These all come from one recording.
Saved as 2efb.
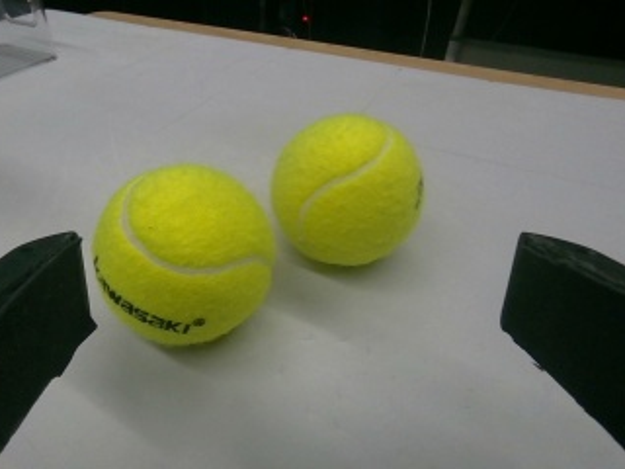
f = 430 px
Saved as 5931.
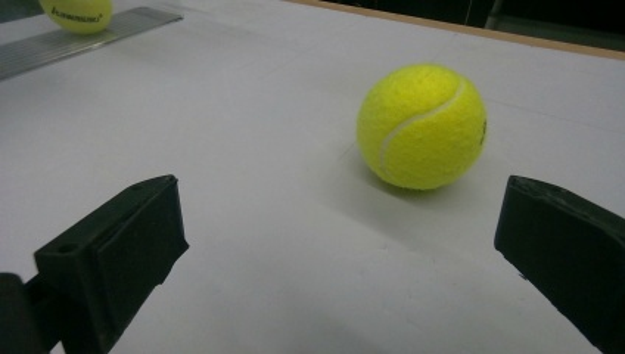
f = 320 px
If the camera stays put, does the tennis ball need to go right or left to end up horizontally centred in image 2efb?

right

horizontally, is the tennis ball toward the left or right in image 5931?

right

